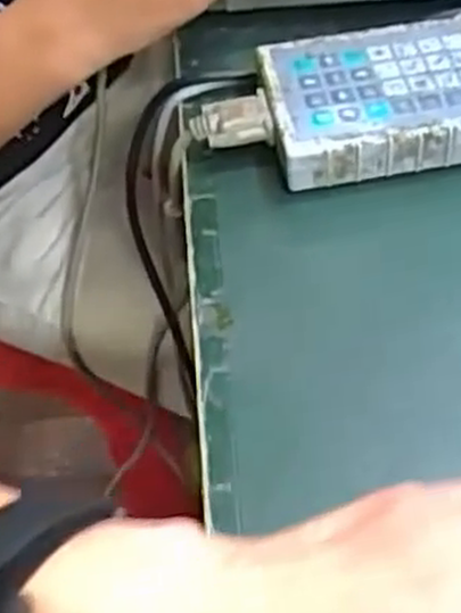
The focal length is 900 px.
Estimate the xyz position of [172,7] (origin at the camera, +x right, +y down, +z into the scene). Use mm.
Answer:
(-31, -163, 493)

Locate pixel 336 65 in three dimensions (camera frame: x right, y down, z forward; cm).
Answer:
(5.8, -13.2, 48.9)

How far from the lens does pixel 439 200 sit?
45.9cm

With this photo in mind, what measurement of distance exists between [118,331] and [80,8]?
251 mm

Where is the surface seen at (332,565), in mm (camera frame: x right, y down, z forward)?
(30, 76, 263)

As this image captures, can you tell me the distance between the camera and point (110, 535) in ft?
0.939

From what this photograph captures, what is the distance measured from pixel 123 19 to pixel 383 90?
0.474 feet

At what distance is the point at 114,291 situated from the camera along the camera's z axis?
644mm

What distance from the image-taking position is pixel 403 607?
24.6 cm

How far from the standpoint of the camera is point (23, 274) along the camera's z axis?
671mm

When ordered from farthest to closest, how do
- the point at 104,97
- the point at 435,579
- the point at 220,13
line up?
the point at 104,97
the point at 220,13
the point at 435,579

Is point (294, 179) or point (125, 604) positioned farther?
point (294, 179)

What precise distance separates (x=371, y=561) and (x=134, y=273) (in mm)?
410

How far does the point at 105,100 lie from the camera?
73.5 centimetres

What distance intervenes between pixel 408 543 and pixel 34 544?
0.112 meters

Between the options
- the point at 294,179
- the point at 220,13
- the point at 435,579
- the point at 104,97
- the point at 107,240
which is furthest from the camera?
the point at 104,97

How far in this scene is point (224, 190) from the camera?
1.552 ft

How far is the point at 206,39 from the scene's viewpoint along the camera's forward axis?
562 mm

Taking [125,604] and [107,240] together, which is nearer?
[125,604]

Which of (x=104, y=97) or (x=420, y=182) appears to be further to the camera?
(x=104, y=97)

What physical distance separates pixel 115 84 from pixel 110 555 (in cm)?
53.6

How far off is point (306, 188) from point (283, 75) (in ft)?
0.222

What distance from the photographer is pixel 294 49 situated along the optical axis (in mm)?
499
